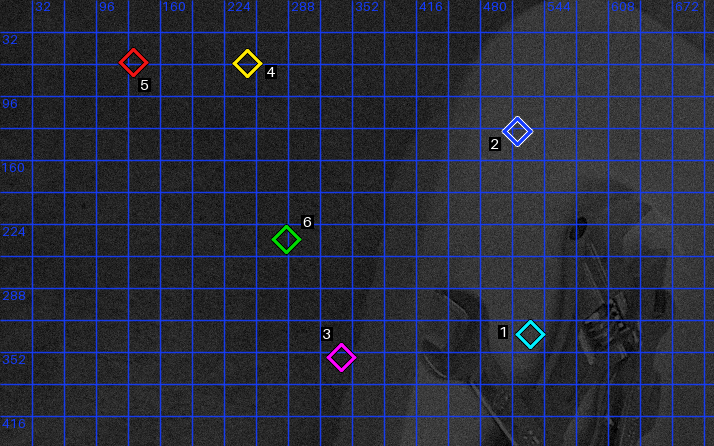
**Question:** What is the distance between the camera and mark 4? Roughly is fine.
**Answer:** 18 centimeters.

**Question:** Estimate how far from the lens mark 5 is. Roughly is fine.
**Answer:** 18 centimeters.

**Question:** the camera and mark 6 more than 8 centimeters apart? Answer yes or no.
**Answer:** Yes.

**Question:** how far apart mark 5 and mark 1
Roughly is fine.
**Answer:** 14 centimeters.

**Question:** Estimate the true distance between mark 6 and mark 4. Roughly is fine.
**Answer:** 5 centimeters.

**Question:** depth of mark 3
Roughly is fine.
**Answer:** 19 centimeters.

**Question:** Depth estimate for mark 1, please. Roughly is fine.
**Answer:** 20 centimeters.

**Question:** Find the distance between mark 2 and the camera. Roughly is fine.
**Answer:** 20 centimeters.

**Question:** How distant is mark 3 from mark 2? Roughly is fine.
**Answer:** 9 centimeters.

